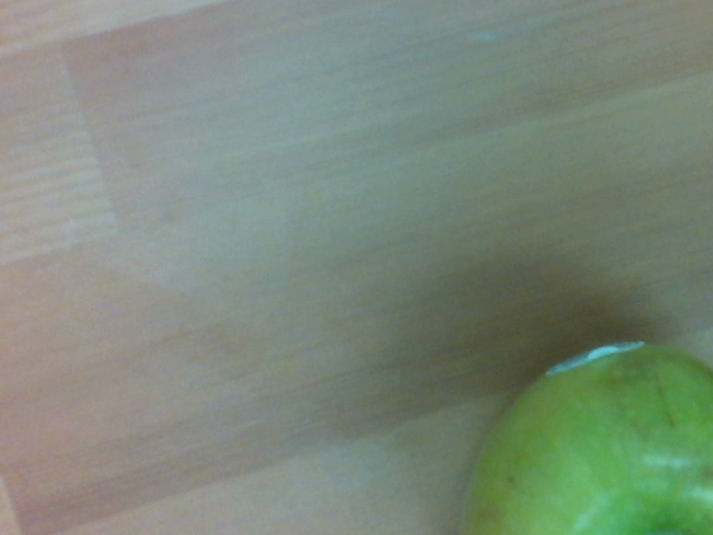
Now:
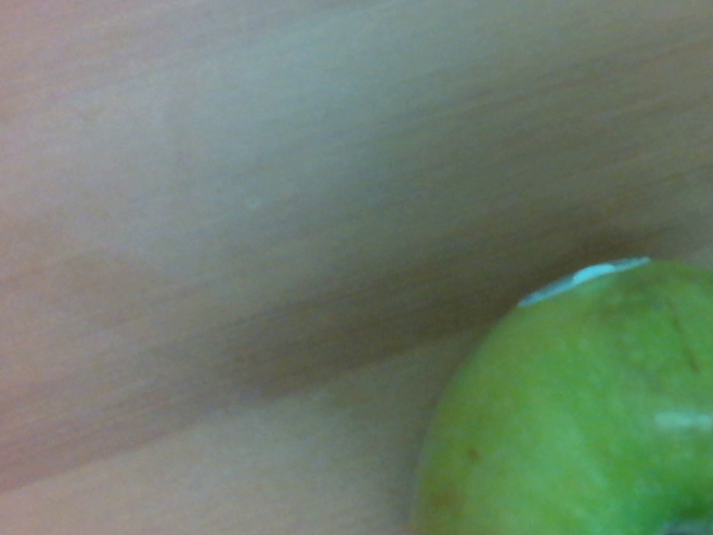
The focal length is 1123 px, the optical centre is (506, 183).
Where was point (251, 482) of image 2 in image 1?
[334, 503]
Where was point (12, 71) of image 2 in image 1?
[175, 183]
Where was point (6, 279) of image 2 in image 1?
[160, 339]
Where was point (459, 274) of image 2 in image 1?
[500, 348]
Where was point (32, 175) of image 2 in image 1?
[185, 261]
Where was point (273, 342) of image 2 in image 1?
[357, 395]
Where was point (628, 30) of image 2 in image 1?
[635, 168]
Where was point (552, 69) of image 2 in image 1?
[577, 195]
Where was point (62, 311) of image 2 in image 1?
[200, 365]
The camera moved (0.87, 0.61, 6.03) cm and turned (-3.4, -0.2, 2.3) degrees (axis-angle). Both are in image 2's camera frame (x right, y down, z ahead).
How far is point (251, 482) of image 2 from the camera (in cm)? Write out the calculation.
Same point in image 1: (334, 503)
Lens distortion: small
With the camera's turn undone = (334, 503) rotated by (3.4, 0.2, -2.3) degrees = (352, 438)
Shift in x = 352 - 251 = 101 px
Pixels from centre = 352 - 506 = -154 px
Depth = (focal length * move right - pixels from centre * move ahead) / shift = (1123 * 0.87 - (-154) * 6.03) / 101 = (977.01 - (-928.62)) / 101 = 1905.63 / 101 = 18.9 cm
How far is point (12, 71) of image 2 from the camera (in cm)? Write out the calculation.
Same point in image 1: (175, 183)
Lens distortion: small
With the camera's turn undone = (175, 183) rotated by (3.4, 0.2, -2.3) degrees = (178, 130)
Shift in x = 178 - 12 = 166 px
Pixels from centre = 178 - 506 = -328 px
Depth = (focal length * move right - pixels from centre * move ahead) / shift = (1123 * 0.87 - (-328) * 6.03) / 166 = (977.01 - (-1977.84)) / 166 = 2954.85 / 166 = 17.8 cm
